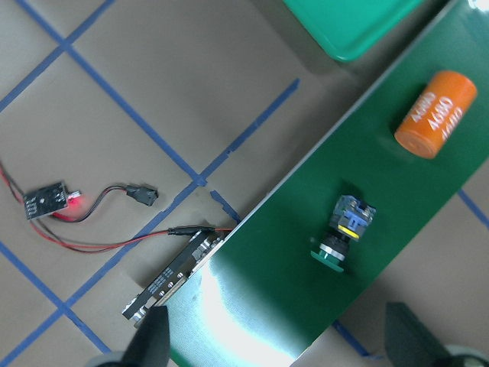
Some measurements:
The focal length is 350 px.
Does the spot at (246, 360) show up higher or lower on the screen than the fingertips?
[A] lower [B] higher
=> A
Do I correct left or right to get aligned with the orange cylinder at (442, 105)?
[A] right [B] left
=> A
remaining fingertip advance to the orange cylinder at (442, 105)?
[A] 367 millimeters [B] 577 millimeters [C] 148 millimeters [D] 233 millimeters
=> D
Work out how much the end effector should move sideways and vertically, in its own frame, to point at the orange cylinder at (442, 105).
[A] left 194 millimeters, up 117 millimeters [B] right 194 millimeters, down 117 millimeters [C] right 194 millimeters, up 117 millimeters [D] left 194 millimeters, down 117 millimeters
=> C
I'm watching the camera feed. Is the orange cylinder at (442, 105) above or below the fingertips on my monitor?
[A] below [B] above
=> B
